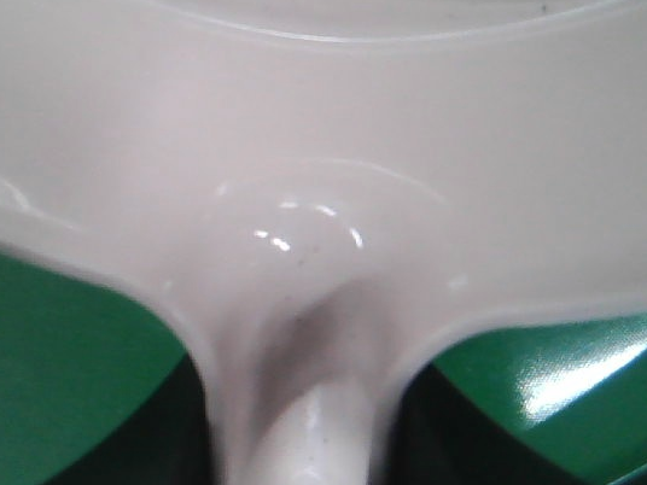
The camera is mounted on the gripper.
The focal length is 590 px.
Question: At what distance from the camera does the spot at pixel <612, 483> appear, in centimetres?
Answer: 21 cm from the camera.

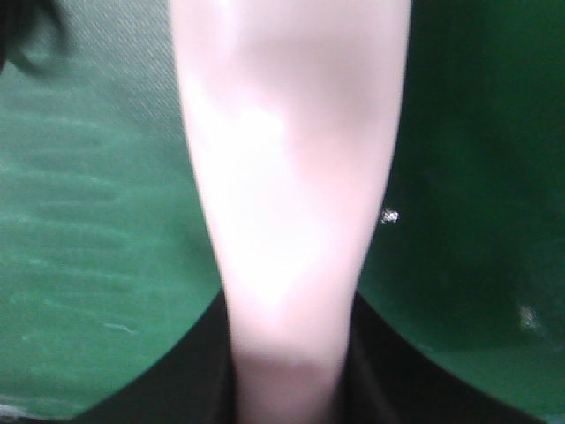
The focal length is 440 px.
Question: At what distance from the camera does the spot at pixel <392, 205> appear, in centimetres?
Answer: 15 cm from the camera.

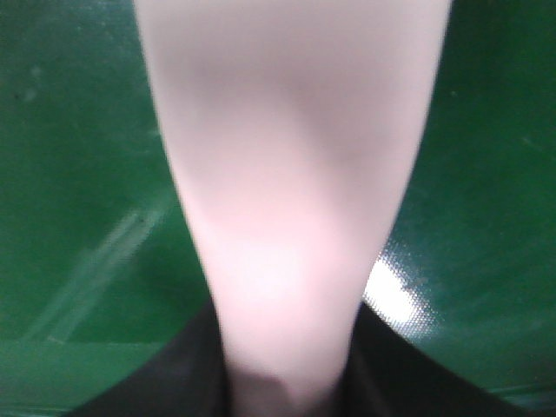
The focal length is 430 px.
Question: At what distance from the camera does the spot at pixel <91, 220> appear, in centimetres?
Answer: 14 cm from the camera.

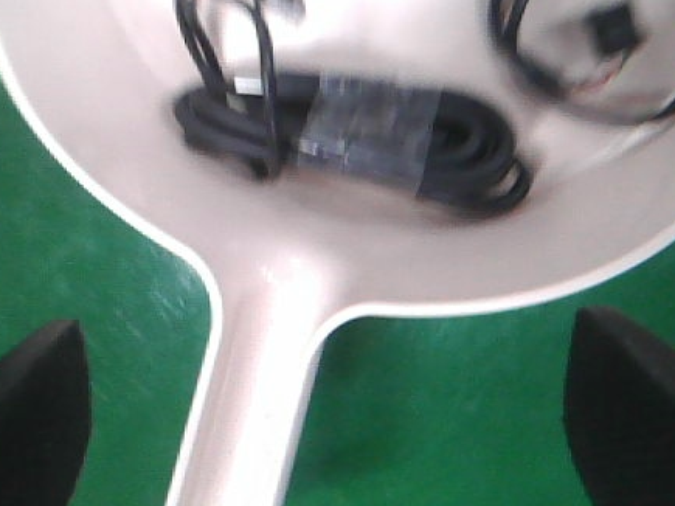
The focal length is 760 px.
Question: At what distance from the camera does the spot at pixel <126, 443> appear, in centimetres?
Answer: 31 cm from the camera.

